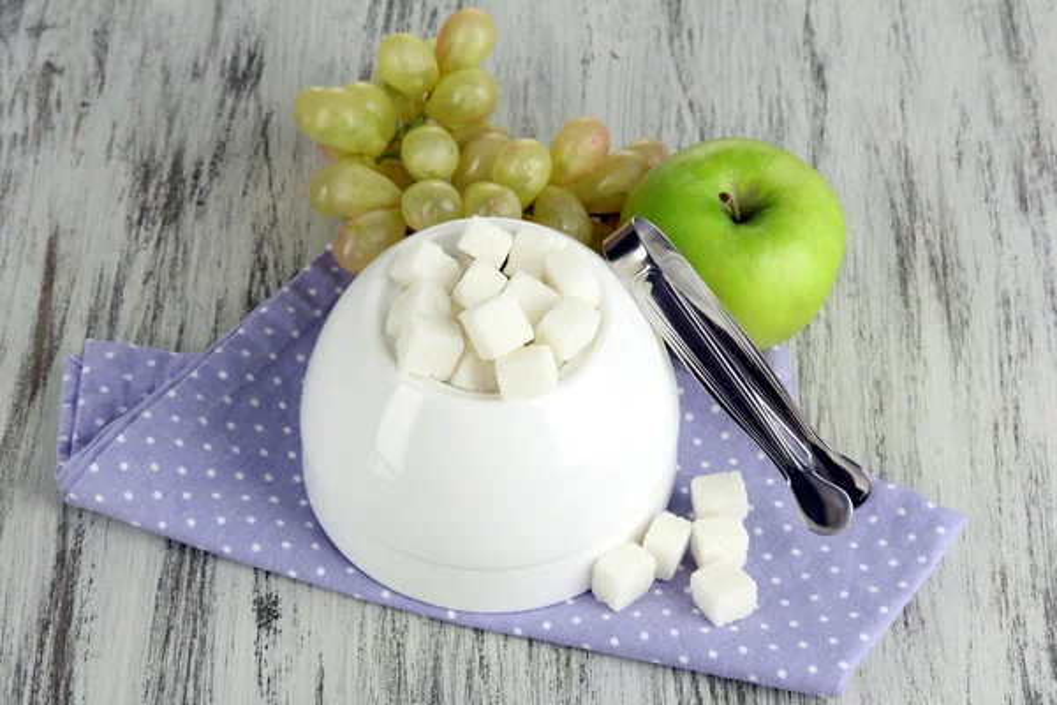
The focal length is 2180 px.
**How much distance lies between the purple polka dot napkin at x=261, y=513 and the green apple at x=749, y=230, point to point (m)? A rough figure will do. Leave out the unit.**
0.18

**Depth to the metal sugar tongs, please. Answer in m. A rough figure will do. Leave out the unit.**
0.69

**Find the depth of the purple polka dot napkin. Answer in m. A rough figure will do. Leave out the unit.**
0.70

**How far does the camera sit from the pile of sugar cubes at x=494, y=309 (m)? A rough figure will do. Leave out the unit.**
0.64

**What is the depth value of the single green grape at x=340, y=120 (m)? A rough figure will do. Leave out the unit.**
0.73

